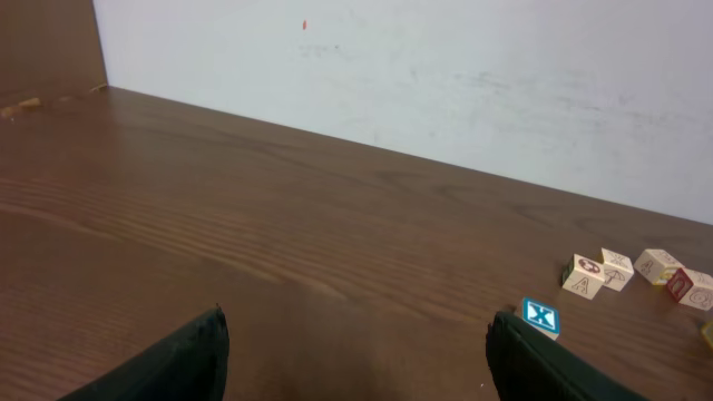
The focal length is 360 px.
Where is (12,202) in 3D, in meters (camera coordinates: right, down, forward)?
(-0.343, 0.001, 0.355)

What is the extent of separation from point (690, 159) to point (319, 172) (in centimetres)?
55.5

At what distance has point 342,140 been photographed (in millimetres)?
616

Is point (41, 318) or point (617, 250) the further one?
point (617, 250)

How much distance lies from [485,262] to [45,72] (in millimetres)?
676

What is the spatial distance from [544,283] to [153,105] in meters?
0.643

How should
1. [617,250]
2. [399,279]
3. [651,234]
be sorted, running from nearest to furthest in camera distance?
[399,279] → [617,250] → [651,234]

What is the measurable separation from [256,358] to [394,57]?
17.79 inches

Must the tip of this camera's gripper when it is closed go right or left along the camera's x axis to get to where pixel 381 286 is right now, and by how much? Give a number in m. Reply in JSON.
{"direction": "right", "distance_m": 0.022}

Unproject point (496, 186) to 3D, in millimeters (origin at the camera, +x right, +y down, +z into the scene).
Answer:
(216, -22, 568)

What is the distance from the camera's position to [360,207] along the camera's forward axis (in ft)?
1.480

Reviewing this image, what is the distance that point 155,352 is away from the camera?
6.8cm

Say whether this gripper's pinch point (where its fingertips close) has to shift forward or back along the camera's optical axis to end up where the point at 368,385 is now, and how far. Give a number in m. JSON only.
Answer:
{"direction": "forward", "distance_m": 0.162}

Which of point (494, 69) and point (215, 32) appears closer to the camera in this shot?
point (494, 69)

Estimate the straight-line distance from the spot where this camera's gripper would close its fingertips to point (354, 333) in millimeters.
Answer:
212

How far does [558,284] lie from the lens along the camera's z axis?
0.389 meters

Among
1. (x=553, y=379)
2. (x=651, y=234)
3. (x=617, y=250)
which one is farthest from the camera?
(x=651, y=234)

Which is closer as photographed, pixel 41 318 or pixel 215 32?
pixel 41 318

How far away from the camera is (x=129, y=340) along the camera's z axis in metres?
0.255

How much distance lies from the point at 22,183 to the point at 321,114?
391mm

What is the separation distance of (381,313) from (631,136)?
0.488m

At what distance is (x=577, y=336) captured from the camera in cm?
33.0

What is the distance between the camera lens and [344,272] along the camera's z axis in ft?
1.150

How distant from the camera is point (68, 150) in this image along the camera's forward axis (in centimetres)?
45.1

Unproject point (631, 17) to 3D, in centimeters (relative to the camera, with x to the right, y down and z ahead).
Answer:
(35.6, -24.0, 46.9)

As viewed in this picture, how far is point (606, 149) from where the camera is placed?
55.3 centimetres

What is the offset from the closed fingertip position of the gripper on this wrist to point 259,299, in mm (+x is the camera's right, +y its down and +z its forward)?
(-84, 50, 211)
